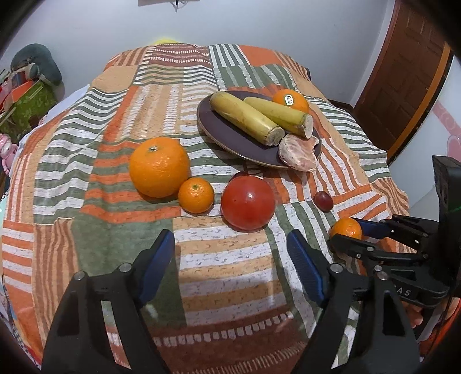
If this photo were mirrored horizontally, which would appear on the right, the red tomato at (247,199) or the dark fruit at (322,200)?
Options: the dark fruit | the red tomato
the red tomato
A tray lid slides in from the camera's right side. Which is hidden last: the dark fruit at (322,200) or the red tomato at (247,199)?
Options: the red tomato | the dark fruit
the red tomato
